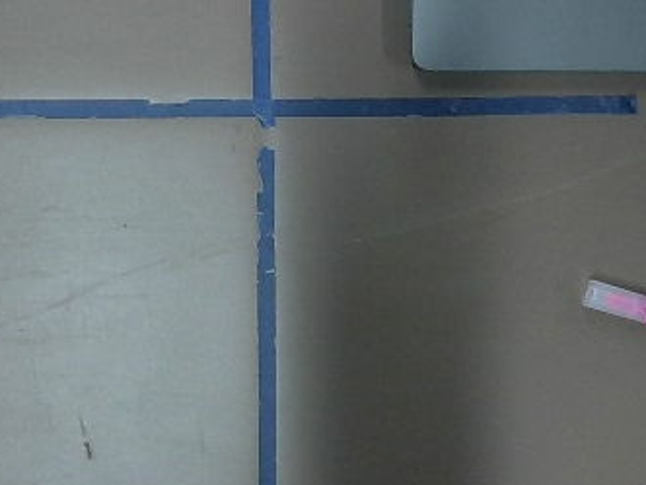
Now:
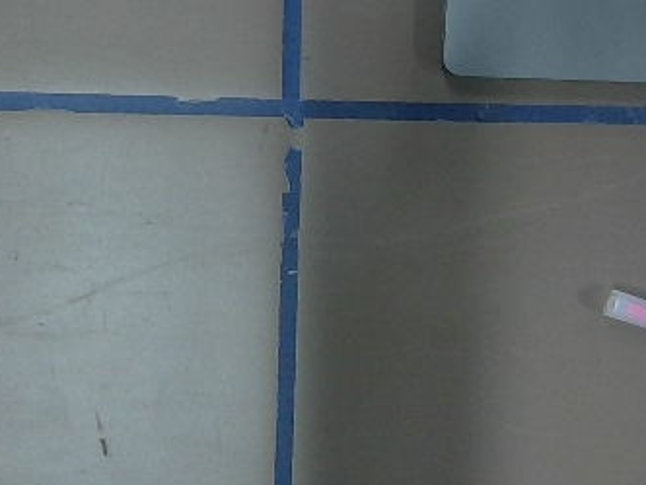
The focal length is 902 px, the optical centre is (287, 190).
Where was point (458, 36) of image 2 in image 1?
[426, 31]
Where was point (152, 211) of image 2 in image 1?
[128, 214]
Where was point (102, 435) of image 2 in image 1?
[85, 438]
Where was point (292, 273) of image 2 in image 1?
[270, 272]
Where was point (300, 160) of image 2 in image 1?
[273, 160]
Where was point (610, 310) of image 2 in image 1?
[588, 300]
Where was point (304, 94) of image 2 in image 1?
[275, 93]
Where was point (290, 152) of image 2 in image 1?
[263, 152]
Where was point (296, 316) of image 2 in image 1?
[275, 315]
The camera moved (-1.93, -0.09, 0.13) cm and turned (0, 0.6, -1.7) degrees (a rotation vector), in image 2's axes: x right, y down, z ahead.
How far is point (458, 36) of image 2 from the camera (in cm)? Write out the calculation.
Match in image 1: (426, 31)
Lens distortion: small
Without the rotation = (426, 31) rotated by (0, -0.6, 1.7) degrees = (421, 35)
Shift in x = 421 - 458 = -37 px
Pixels from centre = 421 - 287 = 134 px
Depth = (focal length * move right - pixels from centre * move ahead) / shift = (902 * (-1.93) - 134 * 0.13) / (-37) = (-1740.86 - 17.42) / (-37) = -1758.28 / (-37) = 47.5 cm
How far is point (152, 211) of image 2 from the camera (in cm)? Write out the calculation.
Match in image 1: (128, 214)
Lens distortion: small
Without the rotation = (128, 214) rotated by (0, -0.6, 1.7) degrees = (118, 209)
Shift in x = 118 - 152 = -34 px
Pixels from centre = 118 - 287 = -169 px
Depth = (focal length * move right - pixels from centre * move ahead) / shift = (902 * (-1.93) - (-169) * 0.13) / (-34) = (-1740.86 - (-21.97)) / (-34) = -1718.89 / (-34) = 50.6 cm
